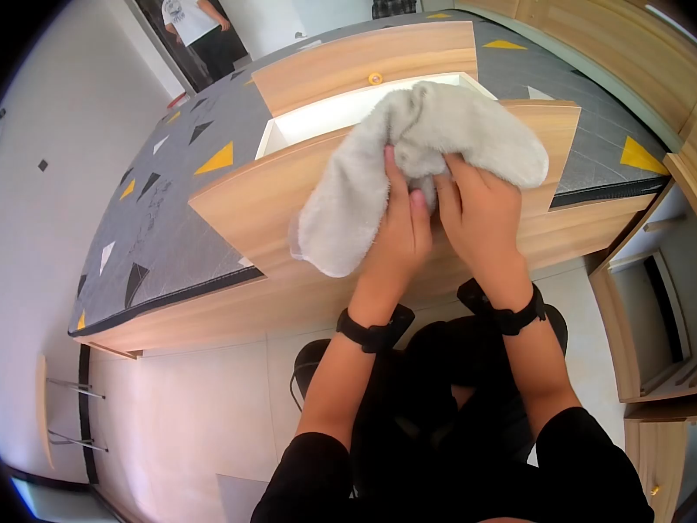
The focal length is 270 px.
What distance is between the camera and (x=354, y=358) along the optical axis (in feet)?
0.99

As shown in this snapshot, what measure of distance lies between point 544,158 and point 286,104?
43.0 cm

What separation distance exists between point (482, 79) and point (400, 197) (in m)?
0.56

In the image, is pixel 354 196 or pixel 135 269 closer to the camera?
pixel 354 196

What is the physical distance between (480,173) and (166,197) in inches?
29.66

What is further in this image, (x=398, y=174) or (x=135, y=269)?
(x=135, y=269)

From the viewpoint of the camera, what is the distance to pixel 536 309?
21.3cm

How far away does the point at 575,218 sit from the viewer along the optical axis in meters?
0.32

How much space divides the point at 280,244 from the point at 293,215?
5.3 cm

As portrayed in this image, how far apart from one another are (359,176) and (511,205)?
12.3 cm

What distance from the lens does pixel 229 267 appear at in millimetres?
387

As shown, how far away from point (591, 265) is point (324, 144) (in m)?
0.82

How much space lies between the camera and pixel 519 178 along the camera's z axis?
0.570 feet

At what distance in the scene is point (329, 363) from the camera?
1.021ft

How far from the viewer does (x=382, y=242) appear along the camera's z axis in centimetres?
25.0

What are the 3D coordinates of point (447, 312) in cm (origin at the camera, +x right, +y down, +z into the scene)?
(23.2, 11.8, 59.1)

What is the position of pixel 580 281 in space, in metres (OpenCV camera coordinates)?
(0.645, 0.042, 0.539)

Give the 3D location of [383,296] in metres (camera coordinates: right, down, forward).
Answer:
(0.038, 0.038, 0.288)

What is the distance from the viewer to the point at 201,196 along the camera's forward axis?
22.9 centimetres

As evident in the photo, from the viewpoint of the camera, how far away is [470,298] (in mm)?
287
